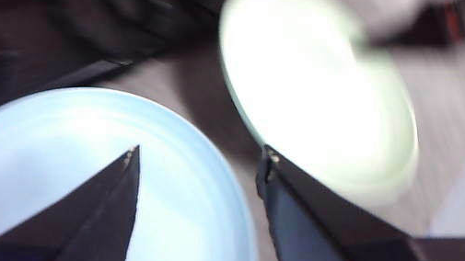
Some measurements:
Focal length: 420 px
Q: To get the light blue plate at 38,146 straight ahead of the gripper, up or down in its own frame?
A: Down.
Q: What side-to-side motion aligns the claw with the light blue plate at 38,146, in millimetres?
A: Left 111 millimetres.
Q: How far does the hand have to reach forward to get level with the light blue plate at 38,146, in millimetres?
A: 137 millimetres.
